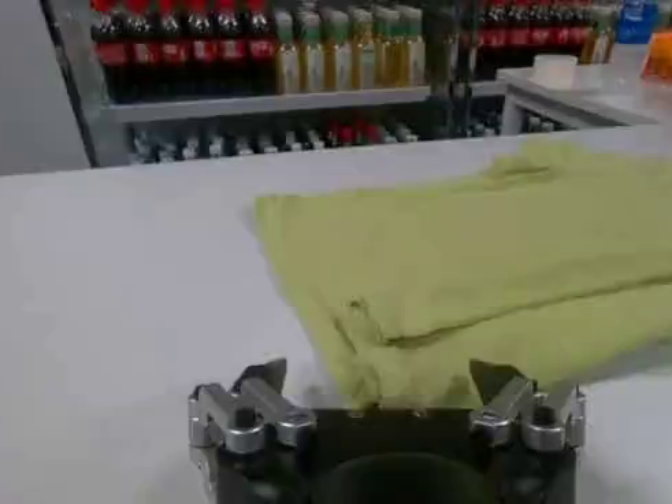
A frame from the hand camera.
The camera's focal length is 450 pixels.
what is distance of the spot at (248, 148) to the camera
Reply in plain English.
In this image, the depth of the spot at (248, 148) is roughly 1.354 m.
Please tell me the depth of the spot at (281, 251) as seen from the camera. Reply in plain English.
The distance from the camera to the spot at (281, 251) comes out to 0.373 m.
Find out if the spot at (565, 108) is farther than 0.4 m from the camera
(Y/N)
Y
